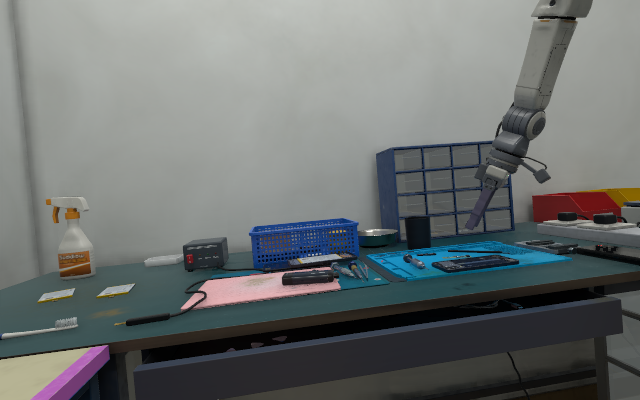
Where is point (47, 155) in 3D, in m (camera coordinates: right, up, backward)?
(-0.867, 0.142, -1.077)

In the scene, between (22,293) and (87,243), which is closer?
(22,293)

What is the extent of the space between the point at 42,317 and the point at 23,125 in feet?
2.562

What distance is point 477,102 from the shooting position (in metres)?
1.286

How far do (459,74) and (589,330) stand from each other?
3.341ft

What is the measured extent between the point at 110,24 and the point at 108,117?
11.89 inches

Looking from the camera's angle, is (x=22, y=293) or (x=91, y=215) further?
(x=91, y=215)

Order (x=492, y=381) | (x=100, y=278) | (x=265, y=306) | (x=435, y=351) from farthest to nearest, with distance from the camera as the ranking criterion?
1. (x=492, y=381)
2. (x=100, y=278)
3. (x=265, y=306)
4. (x=435, y=351)

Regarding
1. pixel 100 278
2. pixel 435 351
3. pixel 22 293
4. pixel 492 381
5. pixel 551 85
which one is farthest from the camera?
pixel 492 381

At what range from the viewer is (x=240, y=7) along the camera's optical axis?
1158mm

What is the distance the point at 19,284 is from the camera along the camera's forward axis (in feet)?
2.979

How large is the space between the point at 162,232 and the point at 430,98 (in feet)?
3.488

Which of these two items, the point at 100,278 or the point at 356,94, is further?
the point at 356,94

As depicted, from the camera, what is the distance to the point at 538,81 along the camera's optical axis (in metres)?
0.662

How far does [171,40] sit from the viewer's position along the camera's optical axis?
1.127 meters

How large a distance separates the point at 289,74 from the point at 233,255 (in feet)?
2.126

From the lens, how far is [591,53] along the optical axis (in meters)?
1.354

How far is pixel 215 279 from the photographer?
75.9 centimetres

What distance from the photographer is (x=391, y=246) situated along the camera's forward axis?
1011mm

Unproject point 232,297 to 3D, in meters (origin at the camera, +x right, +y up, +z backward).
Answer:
(-0.155, -0.172, -0.598)

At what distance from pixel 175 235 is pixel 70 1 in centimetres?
81.8

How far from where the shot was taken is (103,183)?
110.2 cm

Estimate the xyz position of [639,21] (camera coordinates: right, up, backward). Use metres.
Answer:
(1.307, 0.730, -1.385)
